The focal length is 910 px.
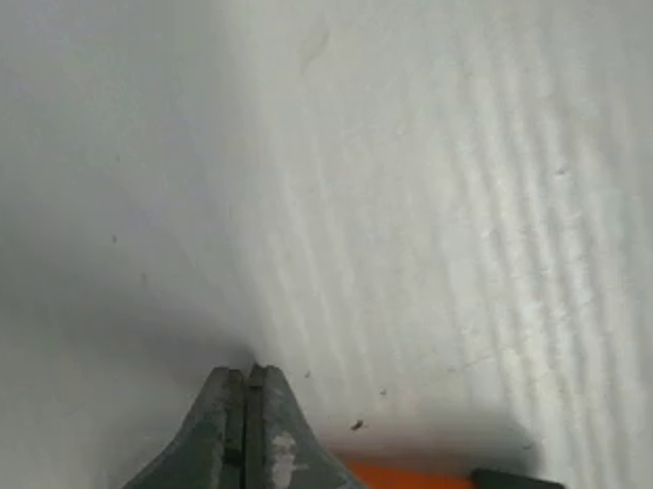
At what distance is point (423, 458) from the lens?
16.0 cm

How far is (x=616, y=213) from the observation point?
0.149 meters

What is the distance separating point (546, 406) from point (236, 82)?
3.01 inches

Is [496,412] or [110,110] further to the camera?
[496,412]

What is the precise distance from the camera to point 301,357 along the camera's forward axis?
152mm

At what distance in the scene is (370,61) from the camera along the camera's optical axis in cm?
13.9

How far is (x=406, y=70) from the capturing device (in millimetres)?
140

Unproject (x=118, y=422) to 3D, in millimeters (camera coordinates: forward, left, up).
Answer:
(154, 36, -31)

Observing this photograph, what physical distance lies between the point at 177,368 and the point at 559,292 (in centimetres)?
6.5

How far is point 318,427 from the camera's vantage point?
0.156 metres

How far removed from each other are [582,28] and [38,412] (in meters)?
0.108

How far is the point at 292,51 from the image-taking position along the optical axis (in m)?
0.138

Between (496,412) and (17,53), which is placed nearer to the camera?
(17,53)

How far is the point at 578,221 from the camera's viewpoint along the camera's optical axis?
0.149 meters

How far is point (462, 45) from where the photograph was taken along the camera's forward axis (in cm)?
13.9

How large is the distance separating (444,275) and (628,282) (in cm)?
3.1

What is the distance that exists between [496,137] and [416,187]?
0.57 inches

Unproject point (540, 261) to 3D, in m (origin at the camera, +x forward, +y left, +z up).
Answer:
(0.150, -0.034, -0.003)

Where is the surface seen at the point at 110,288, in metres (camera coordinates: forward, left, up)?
(0.146, 0.036, -0.007)
